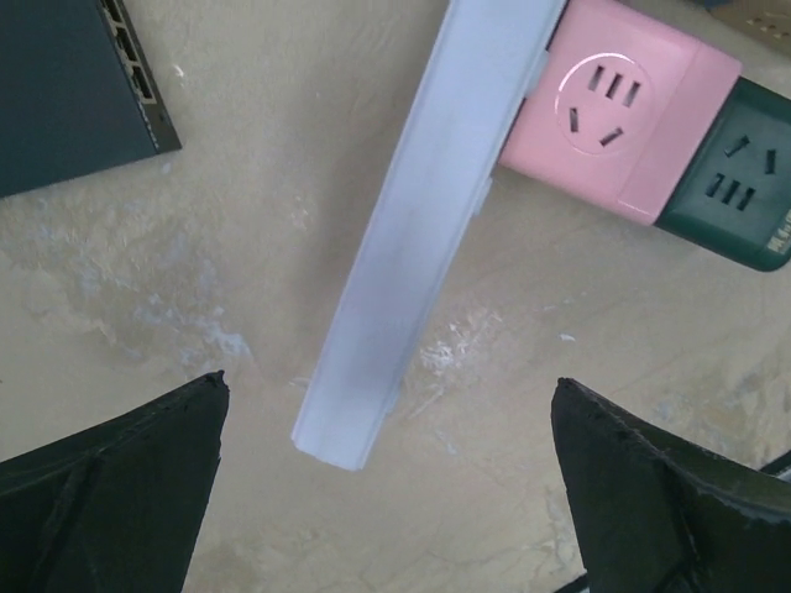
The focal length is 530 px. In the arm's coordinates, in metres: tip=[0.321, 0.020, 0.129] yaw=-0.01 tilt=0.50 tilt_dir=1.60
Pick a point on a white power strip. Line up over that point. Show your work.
White power strip: at (496, 31)
Spot straight below the gripper: (397, 334)
Offset right in the picture ≈ 0.029 m
Offset up in the picture ≈ 0.094 m
Picture right, in the arm's axes = (cos(yaw), sin(yaw)) = (cos(-0.01), sin(-0.01)) = (1.000, -0.010)
Picture up, in the arm's axes = (-sin(yaw), cos(yaw)) = (0.010, 1.000)
Move = offset right × picture right + offset up × picture up = 0.029 × (1.000, -0.010) + 0.094 × (0.010, 1.000) = (0.030, 0.094) m
Target = tip + move = (0.321, 0.020) + (0.030, 0.094) = (0.351, 0.114) m
Distance to move = √(0.030² + 0.094²) = 0.099 m
Lined up before moving (within 0.02 m)? 0.099 ≥ 0.02, so no
